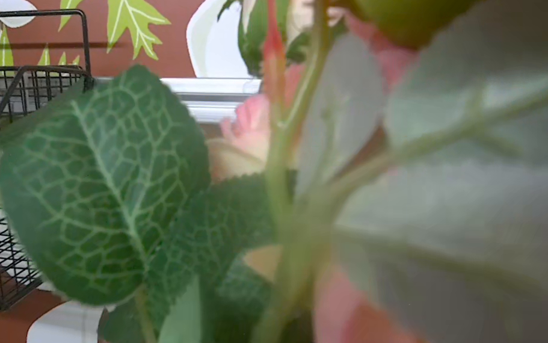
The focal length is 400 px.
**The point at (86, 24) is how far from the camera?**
around 31.2 cm

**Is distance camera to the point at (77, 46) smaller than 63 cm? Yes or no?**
yes

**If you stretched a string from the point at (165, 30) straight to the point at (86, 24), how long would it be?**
around 6.7 cm

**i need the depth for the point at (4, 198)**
around 6.2 cm

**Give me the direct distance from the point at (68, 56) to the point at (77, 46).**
around 1.2 cm

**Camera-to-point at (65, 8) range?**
around 30.9 cm

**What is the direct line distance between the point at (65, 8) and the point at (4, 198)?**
around 30.4 cm

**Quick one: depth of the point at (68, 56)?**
around 31.7 cm

